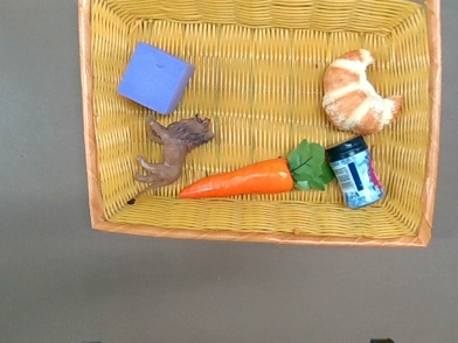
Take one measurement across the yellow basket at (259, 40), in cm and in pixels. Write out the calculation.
Physical size ≈ 39.5 cm
Edge pixels: (83, 106), (438, 116)
Size in pixels = √((438 - 83)² + (116 - 106)²) = 355 px
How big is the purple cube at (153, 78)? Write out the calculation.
Physical size ≈ 6.5 cm
Edge pixels: (128, 66), (183, 92)
Size in pixels = √((183 - 128)² + (92 - 66)²) = 61 px
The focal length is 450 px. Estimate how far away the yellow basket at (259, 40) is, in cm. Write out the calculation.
Distance from the camera = focal length · physical size / size in pixels = 450 · 39.5 / 355 = 50.1 cm
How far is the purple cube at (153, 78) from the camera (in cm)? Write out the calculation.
Distance from the camera = focal length · physical size / size in pixels = 450 · 6.5 / 61 = 48.0 cm
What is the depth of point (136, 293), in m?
0.600
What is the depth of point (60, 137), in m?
0.577
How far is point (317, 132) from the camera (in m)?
0.564
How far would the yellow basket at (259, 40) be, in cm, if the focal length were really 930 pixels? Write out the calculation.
Distance from the camera = focal length · physical size / size in pixels = 930 · 39.5 / 355 = 103.5 cm
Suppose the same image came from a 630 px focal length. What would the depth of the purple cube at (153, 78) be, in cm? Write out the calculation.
Distance from the camera = focal length · physical size / size in pixels = 630 · 6.5 / 61 = 67.1 cm
